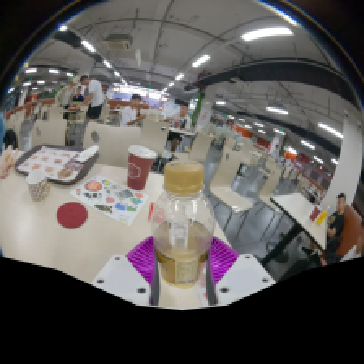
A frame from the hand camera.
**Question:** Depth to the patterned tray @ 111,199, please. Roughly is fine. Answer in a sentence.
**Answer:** I'd estimate 0.4 m.

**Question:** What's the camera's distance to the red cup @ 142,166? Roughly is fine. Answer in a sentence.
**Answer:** That's 0.4 m.

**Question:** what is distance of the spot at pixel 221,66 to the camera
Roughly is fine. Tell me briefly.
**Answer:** About 3.6 m.

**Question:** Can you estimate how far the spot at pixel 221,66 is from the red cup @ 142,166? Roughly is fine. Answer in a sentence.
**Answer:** They're about 5.3 m apart.

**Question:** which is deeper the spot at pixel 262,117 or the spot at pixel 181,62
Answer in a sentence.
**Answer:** The spot at pixel 262,117 is more distant.

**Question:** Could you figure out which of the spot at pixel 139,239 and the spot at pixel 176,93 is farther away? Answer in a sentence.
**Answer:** The spot at pixel 176,93 is the farther one.

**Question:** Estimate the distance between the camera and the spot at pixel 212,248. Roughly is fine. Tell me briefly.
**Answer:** Close to 0.1 m.

